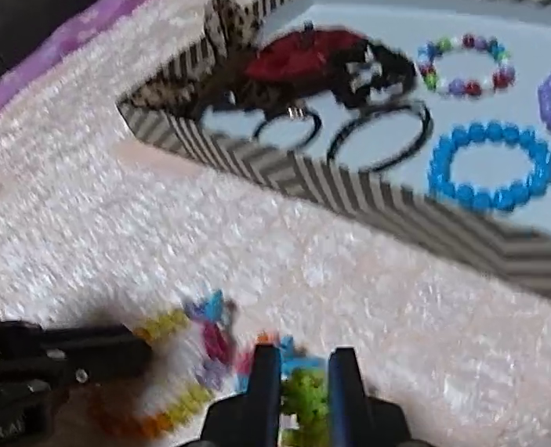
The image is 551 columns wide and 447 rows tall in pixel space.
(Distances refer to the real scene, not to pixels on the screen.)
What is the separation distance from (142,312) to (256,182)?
9.3 centimetres

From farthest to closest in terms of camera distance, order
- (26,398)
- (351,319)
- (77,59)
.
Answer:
(77,59) → (351,319) → (26,398)

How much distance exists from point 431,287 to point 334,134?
4.79 inches

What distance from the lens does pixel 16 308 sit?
26.9 cm

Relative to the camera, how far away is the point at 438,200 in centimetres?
16.6

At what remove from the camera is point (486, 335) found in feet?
0.54

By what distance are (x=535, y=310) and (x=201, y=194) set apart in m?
0.19

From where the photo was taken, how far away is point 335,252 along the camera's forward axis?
0.711 feet

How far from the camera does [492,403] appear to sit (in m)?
0.14

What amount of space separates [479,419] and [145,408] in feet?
0.44

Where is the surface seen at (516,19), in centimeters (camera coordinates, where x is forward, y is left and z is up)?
(29.8, -17.6, 15.3)

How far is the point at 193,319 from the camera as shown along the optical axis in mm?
214

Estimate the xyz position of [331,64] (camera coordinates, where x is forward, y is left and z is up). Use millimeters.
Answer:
(300, -36, 104)

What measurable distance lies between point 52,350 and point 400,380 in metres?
0.13

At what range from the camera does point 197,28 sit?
50.4 centimetres

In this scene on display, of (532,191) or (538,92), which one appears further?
(538,92)

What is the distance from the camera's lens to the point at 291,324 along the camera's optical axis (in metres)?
0.20

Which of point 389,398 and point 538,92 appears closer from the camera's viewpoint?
point 389,398

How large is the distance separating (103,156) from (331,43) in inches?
7.70

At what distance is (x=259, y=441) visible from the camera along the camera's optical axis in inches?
3.33

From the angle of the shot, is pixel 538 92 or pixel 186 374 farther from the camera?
pixel 538 92

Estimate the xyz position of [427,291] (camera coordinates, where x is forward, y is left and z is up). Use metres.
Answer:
(0.186, -0.061, -0.027)

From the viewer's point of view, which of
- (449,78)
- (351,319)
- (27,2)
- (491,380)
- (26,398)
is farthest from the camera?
(27,2)
